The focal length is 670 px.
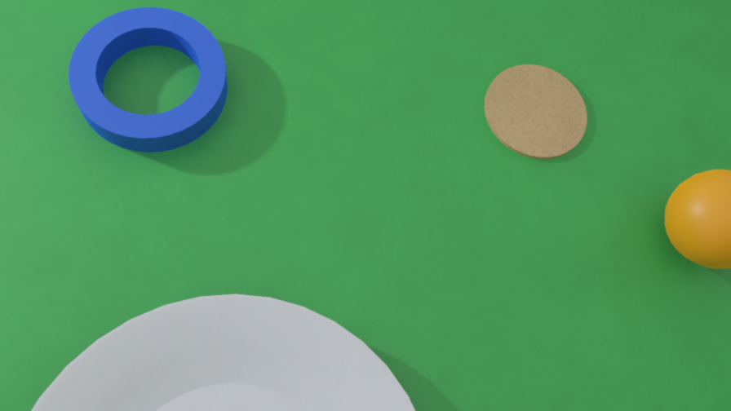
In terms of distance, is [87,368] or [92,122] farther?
[92,122]

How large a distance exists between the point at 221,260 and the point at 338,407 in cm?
13.3

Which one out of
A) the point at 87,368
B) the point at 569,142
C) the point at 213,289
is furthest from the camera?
the point at 569,142

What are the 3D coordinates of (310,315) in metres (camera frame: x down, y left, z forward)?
(0.074, 0.037, 0.451)

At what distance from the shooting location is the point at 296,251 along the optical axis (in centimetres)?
49.0

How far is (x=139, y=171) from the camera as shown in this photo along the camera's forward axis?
49.6 cm

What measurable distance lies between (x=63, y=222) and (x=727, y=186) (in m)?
0.48

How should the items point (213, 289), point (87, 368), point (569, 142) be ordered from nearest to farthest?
point (87, 368)
point (213, 289)
point (569, 142)

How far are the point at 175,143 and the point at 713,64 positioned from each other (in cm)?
47.5

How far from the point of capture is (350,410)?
0.45m

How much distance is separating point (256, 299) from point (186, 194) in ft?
0.34

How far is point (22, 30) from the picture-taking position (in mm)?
525

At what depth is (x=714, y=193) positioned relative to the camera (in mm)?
479

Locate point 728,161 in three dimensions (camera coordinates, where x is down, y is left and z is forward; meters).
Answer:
(-0.037, -0.310, 0.567)

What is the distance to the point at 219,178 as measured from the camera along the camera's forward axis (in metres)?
0.50

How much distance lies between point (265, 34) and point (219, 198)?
0.15 m

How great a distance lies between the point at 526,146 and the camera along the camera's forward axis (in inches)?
21.35

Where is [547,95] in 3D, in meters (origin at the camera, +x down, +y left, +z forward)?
(-0.093, -0.153, 0.563)

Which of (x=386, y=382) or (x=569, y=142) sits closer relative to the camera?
(x=386, y=382)

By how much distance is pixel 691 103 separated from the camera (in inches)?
22.98

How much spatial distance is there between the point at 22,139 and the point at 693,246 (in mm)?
502

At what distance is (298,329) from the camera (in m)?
0.45
